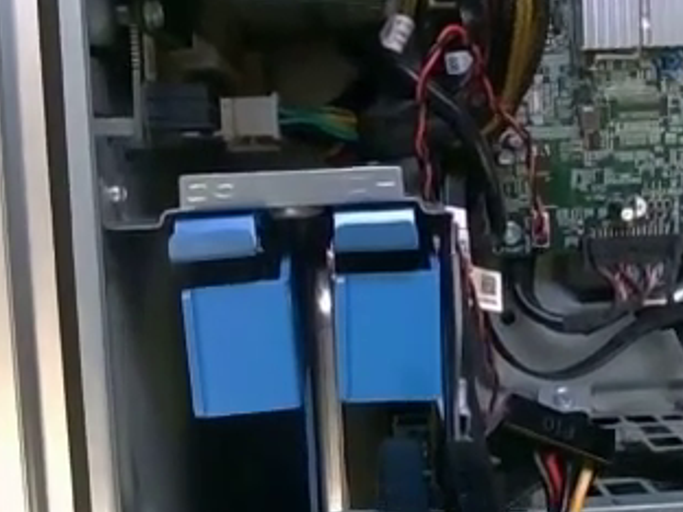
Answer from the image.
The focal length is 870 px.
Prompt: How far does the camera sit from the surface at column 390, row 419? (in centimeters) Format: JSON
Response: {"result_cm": 18.1}

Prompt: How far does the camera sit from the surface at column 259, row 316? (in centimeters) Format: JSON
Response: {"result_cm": 17.5}

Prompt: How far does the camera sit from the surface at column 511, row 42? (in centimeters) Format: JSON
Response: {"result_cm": 24.2}

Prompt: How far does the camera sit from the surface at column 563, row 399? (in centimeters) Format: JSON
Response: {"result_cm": 32.1}

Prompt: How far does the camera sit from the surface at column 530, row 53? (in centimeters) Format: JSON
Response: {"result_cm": 24.6}

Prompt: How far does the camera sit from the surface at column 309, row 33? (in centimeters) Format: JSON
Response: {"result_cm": 29.8}

